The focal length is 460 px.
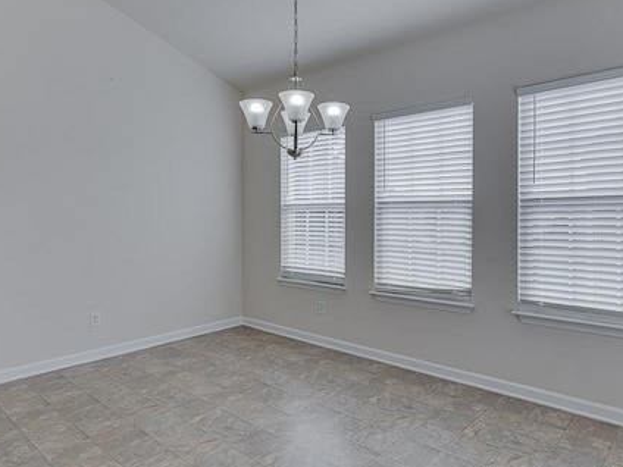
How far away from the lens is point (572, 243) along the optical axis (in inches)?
119

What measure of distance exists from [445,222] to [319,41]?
6.50ft

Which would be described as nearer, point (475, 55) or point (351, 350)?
point (475, 55)

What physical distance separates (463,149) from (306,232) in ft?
6.21

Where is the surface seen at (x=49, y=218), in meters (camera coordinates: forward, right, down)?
(4.06, -2.25, -0.13)

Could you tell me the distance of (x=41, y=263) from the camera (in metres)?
4.03

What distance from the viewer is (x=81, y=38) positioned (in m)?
4.17

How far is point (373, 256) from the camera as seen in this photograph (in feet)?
13.8

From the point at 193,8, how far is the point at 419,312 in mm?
3315

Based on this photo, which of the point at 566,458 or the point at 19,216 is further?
the point at 19,216

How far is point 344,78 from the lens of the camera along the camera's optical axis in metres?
4.38

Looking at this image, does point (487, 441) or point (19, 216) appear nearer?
point (487, 441)

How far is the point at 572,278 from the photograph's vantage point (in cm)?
301

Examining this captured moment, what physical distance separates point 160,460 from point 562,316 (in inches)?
105

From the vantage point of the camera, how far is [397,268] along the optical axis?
404 cm

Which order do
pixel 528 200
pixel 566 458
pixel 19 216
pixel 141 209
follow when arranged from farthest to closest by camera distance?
pixel 141 209 → pixel 19 216 → pixel 528 200 → pixel 566 458

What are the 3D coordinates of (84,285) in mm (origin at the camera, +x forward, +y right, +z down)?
(4291, -2059, 473)

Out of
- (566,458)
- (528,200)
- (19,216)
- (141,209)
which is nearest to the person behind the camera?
(566,458)

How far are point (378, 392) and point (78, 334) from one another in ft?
9.00

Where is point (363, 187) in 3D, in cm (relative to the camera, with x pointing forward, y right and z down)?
(425, 49, -43)

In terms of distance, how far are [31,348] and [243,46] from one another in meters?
3.30

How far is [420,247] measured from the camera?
12.7ft

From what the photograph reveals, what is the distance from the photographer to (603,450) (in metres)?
2.55
